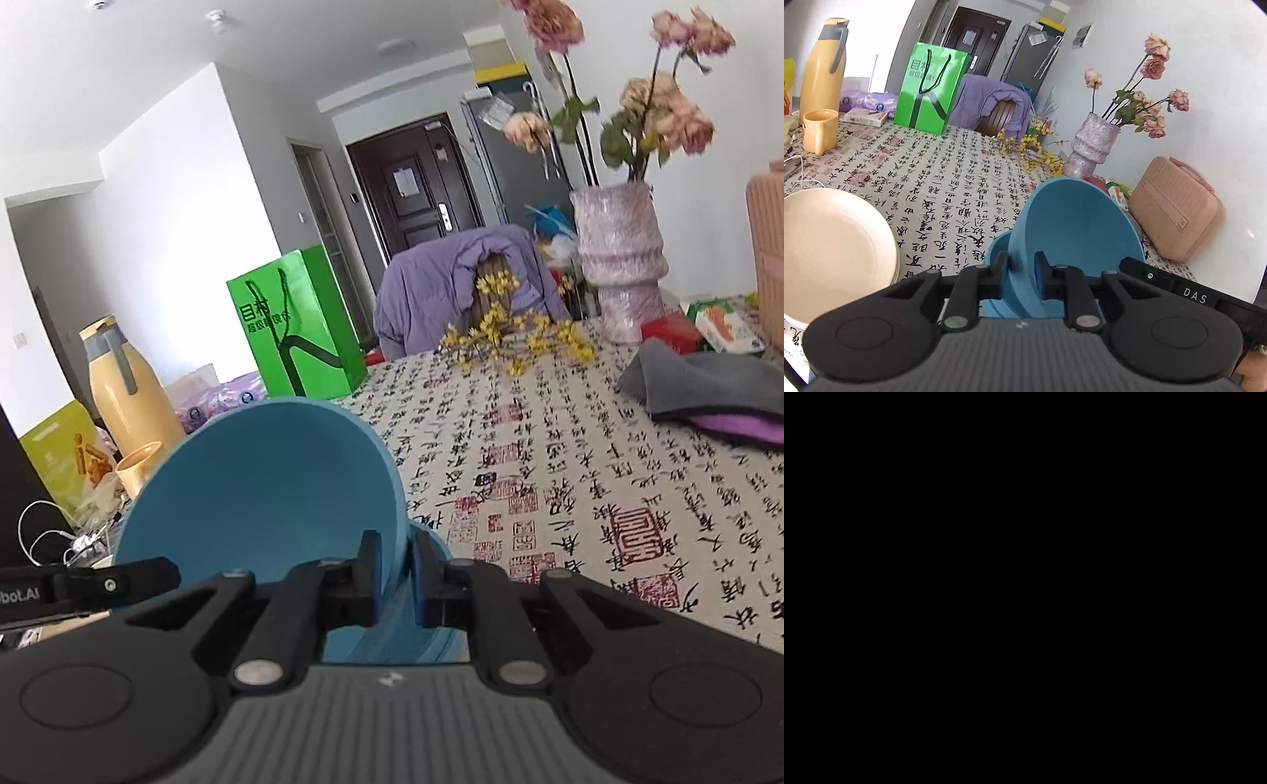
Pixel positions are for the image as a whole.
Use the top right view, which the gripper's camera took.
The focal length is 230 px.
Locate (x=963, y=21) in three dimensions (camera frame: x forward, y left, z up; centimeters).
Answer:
(340.5, 120.8, 368.6)

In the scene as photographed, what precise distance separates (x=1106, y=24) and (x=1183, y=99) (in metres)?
1.59

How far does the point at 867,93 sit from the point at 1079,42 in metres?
2.15

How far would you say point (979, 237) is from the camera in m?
0.36

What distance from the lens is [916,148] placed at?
0.51m

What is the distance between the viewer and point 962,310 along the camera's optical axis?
6.4 cm

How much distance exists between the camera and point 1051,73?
260.6 centimetres

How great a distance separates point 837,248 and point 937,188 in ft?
0.76

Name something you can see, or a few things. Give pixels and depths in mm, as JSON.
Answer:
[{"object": "pink case", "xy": [1176, 208], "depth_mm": 519}, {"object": "patterned tablecloth", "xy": [953, 187], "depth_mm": 442}, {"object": "blue bowl", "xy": [1080, 223], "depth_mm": 219}]

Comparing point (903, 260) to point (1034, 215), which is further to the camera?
point (903, 260)

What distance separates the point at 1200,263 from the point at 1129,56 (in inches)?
51.17

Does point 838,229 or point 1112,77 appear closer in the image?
point 838,229

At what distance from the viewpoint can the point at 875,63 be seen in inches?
75.35

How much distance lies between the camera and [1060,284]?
0.301 ft

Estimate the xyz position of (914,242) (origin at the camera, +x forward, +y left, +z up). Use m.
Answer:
(0.288, 0.153, -0.059)

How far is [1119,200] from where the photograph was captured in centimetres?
67.2

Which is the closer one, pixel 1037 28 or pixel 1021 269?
pixel 1021 269

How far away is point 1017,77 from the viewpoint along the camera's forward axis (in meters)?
2.80
